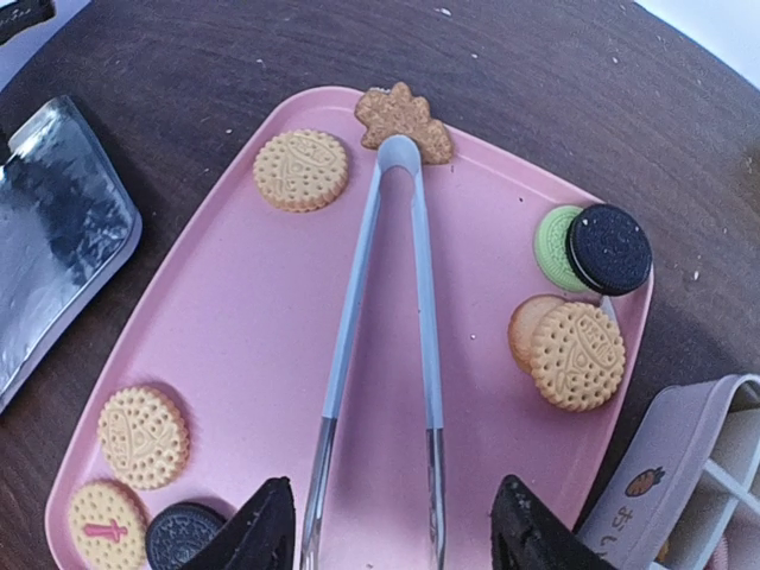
Would pushing the tan biscuit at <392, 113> toward the black cookie at <608, 246> send it rightward in this image?
Answer:
Yes.
To slide the round tan cookie at <302, 165> toward the black cookie at <608, 246>, which way should I push it, right or left, from the camera's view?
Answer:
Right.
If this image were spun half a turn, would the gripper appear left of the round tan cookie at <302, 165>?
Answer:
Yes.
Suppose the picture is drawn on a screen starting at its bottom row. Which shows up first, the tan biscuit or the black cookie at <608, 246>?
Answer:
The black cookie.
